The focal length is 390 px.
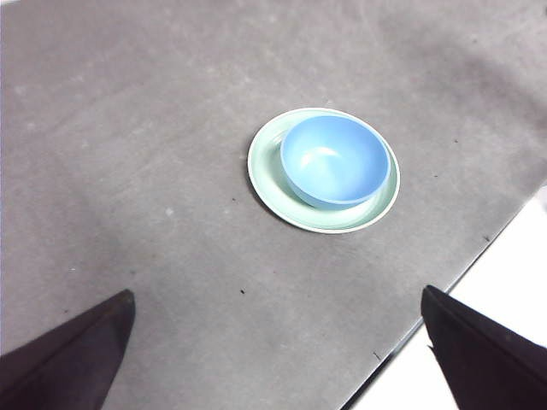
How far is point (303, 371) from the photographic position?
395 millimetres

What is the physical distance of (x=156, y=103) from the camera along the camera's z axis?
56.2cm

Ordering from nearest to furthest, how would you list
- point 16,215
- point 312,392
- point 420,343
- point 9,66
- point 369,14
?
point 312,392, point 420,343, point 16,215, point 9,66, point 369,14

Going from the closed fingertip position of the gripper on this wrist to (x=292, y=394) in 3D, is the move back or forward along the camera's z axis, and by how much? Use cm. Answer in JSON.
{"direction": "forward", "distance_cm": 26.0}

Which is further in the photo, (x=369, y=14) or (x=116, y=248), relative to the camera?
(x=369, y=14)

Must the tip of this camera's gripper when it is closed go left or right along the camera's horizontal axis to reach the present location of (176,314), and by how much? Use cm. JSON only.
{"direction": "left", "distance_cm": 11.0}

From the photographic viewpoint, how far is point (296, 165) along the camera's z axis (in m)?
0.51

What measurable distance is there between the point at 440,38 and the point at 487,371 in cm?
75.0

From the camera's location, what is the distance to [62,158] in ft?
1.64

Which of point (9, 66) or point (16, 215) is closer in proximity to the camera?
point (16, 215)

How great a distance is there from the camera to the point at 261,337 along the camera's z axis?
408mm

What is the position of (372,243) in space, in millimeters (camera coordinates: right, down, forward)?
(114, 47, 479)

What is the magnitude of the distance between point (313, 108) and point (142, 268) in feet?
1.03

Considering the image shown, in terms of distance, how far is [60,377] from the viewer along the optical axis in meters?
0.09

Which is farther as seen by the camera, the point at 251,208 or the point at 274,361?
the point at 251,208

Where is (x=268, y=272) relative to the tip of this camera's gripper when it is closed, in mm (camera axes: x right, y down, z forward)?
(-14, 47, 322)

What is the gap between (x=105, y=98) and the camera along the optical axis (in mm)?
558

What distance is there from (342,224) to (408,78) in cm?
31.7

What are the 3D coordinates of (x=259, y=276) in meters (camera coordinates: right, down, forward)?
(-0.023, 0.081, 0.442)

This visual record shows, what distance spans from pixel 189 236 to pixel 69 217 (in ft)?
0.46

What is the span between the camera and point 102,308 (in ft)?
0.35

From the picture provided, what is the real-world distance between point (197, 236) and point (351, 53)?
1.384 ft

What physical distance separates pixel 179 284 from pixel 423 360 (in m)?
0.27

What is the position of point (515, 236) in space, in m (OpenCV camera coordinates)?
(0.307, 0.040, 0.507)

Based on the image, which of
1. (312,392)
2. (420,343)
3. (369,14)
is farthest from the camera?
(369,14)

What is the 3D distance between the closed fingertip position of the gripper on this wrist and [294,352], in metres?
0.31

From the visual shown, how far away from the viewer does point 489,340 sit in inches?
3.42
